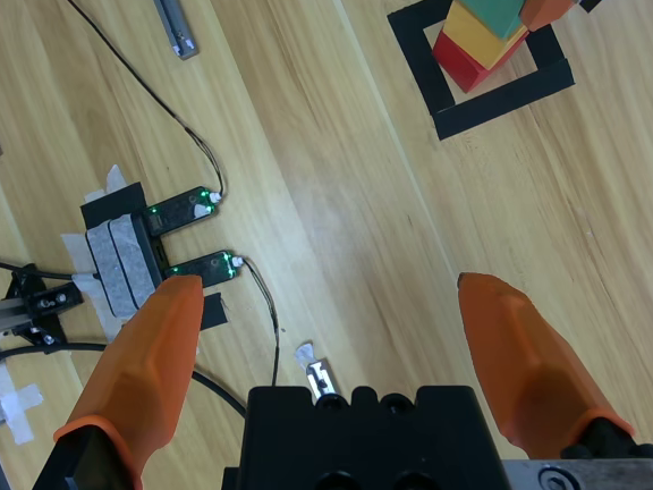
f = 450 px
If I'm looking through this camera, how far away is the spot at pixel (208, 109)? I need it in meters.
Approx. 0.352 meters
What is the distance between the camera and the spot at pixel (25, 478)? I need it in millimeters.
Approx. 367 millimeters
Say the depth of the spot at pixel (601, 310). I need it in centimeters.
Approx. 32.8 centimeters
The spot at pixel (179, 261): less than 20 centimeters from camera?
No
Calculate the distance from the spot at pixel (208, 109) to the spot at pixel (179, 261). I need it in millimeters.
Approx. 123 millimeters
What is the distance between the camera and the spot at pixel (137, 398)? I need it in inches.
Approx. 3.6 inches
